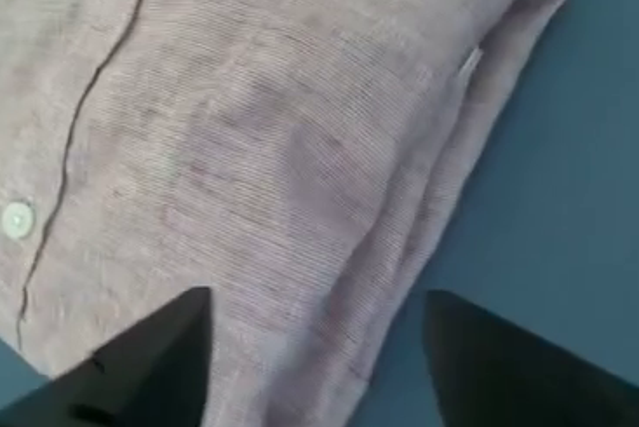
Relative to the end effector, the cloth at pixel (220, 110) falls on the left.
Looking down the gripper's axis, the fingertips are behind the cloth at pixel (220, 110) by 2.9 in.
